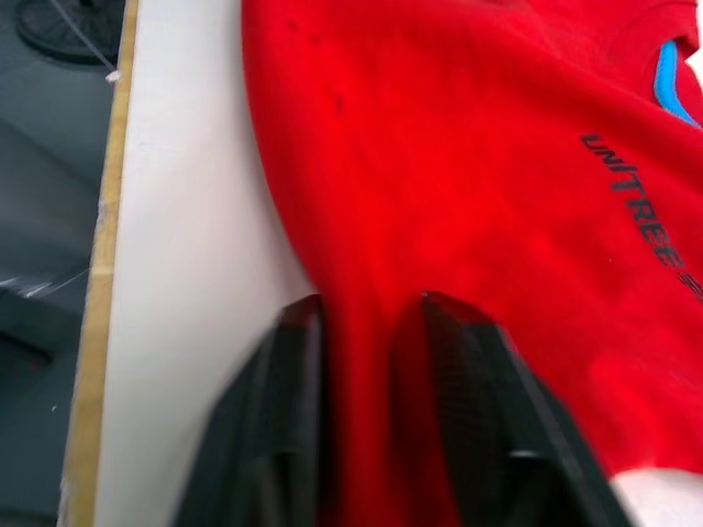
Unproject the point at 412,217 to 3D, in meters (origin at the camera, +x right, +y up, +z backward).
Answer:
(0.015, 0.011, -0.110)

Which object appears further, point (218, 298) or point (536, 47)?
point (536, 47)

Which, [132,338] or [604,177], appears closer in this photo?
[132,338]

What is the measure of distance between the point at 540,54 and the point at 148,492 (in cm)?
16.4

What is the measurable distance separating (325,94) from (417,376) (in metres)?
0.08

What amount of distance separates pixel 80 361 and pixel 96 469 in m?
0.02

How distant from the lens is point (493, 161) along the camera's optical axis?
127 millimetres

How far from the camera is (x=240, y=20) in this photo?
0.14 metres

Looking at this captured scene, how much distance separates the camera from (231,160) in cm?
11.3

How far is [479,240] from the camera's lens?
111mm

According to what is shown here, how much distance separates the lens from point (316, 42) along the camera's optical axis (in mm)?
125

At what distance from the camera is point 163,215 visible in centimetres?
10.3

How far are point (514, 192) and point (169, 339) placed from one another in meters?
0.10

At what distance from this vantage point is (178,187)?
0.11 metres

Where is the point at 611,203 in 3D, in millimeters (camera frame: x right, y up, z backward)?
(78, 17, -127)

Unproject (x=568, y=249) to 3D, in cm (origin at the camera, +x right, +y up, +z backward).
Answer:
(5.8, 0.3, -11.4)

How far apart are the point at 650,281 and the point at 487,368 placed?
78 mm

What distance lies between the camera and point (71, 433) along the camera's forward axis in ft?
0.25

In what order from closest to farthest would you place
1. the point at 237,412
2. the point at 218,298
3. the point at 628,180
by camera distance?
the point at 237,412 < the point at 218,298 < the point at 628,180

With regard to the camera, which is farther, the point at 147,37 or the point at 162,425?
the point at 147,37

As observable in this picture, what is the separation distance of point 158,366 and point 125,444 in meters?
0.01

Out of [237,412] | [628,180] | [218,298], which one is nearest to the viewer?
[237,412]

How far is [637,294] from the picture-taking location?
0.11m
